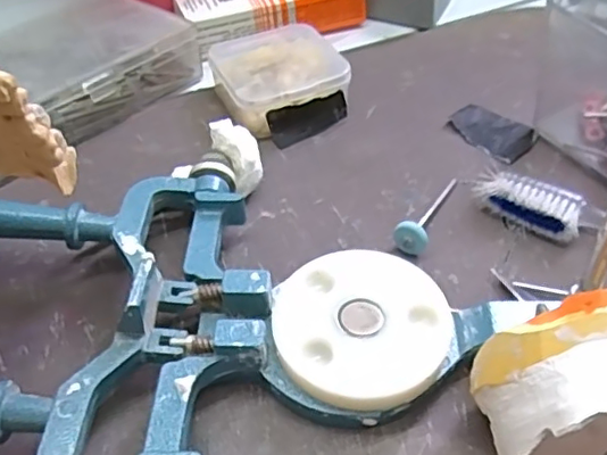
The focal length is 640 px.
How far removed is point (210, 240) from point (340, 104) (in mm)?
102

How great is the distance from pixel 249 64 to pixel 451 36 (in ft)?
0.387

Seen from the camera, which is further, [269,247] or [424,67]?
[424,67]

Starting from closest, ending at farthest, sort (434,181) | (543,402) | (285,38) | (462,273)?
(543,402)
(462,273)
(434,181)
(285,38)

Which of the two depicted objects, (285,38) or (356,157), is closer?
(356,157)

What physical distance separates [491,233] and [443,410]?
3.10 inches

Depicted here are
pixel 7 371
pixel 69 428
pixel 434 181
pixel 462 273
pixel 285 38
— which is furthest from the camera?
pixel 285 38

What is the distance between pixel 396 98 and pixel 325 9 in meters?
0.074

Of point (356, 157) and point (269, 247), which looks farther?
point (356, 157)

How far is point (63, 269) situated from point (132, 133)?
8.3 centimetres

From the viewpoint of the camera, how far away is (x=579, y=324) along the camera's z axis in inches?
6.06

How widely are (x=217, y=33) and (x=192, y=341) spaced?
0.193 meters

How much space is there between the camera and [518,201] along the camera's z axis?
0.241 m

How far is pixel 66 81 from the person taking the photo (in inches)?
10.83

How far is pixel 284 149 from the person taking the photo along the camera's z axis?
28.4 cm

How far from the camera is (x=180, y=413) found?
18.0 cm

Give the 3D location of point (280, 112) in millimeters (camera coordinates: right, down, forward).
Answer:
(-10, -51, 283)

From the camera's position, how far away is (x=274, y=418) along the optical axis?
19.4 cm

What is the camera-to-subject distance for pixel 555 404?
5.79 inches

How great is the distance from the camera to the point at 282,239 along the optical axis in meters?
0.247

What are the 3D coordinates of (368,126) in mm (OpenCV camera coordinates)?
(30, -46, 294)

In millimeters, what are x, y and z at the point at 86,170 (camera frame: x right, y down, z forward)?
(-93, -25, 276)

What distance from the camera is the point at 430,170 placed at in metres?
0.272
